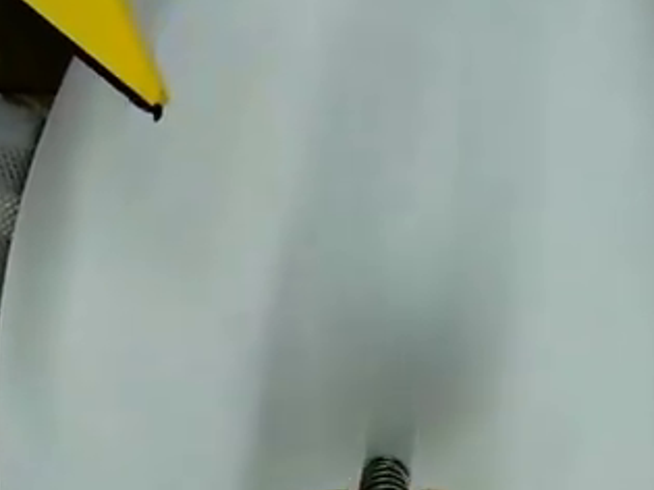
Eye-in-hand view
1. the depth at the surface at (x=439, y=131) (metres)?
0.15 metres.
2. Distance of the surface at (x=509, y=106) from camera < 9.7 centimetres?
No.
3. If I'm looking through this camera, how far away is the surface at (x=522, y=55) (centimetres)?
16 centimetres.
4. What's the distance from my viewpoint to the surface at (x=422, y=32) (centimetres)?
16 centimetres.
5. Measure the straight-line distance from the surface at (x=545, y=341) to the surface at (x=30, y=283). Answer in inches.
8 inches.
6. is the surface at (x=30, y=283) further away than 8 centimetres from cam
Yes.
